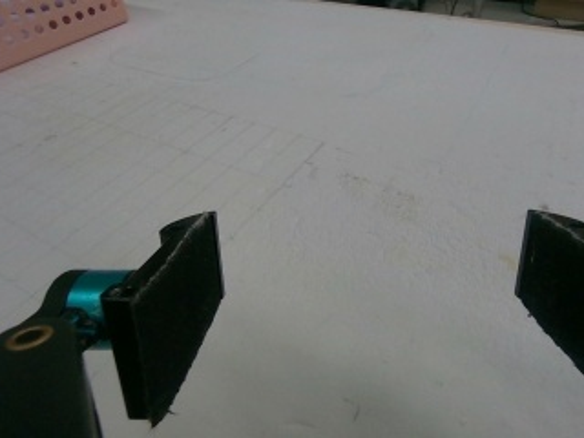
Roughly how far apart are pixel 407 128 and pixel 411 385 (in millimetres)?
175

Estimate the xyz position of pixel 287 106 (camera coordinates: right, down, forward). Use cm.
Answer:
(-0.3, -8.4, 29.9)

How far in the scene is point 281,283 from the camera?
0.182 metres

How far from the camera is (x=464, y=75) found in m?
0.309

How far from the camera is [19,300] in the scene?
0.194 m

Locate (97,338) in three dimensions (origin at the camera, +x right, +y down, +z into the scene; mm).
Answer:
(-34, 21, 72)

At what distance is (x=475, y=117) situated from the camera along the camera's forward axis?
0.862 ft

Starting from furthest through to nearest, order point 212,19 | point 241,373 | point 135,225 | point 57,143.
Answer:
point 212,19, point 57,143, point 135,225, point 241,373

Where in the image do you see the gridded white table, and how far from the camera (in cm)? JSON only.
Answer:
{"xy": [378, 128], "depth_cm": 26.5}

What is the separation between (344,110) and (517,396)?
213 mm

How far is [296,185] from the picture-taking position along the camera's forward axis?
23.1 centimetres

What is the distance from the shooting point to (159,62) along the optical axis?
1.264 ft

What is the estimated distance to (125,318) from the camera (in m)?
0.066

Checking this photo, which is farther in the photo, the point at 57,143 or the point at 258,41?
the point at 258,41

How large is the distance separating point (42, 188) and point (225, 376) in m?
0.181

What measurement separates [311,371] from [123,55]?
0.379 m

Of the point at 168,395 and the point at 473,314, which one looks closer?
the point at 168,395

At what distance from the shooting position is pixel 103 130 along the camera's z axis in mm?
301
